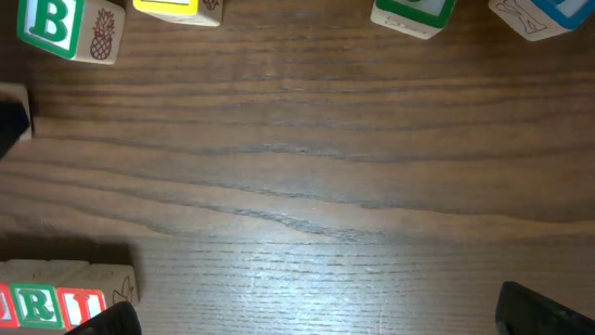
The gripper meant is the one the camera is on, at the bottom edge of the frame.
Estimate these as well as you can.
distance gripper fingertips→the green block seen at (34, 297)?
19.5cm.
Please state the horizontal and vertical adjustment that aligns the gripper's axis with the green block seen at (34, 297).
Left by 16.0cm, down by 6.9cm.
